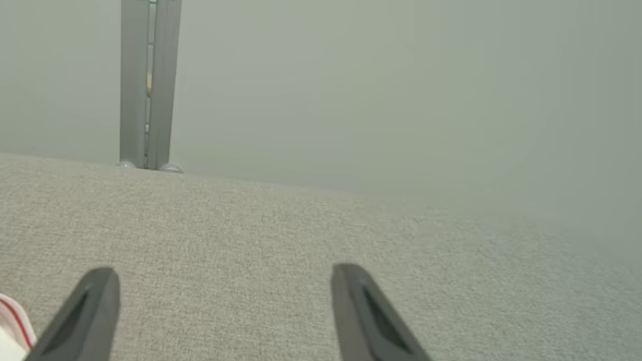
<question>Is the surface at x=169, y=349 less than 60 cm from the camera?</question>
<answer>Yes</answer>
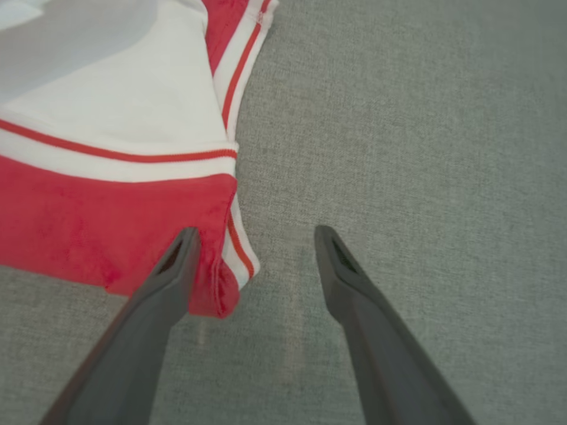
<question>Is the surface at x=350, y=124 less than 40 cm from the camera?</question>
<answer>Yes</answer>
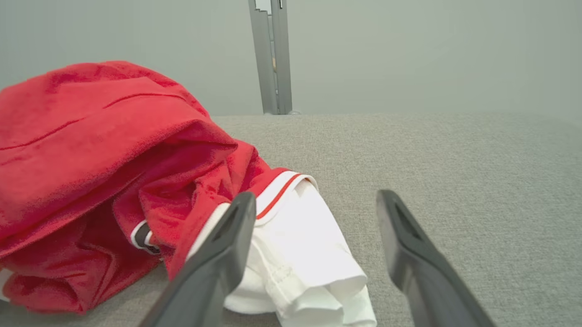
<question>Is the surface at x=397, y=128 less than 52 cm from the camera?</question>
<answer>Yes</answer>
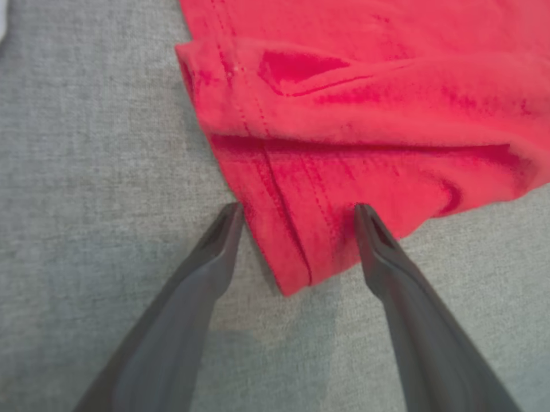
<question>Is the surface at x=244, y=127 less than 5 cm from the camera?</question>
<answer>No</answer>
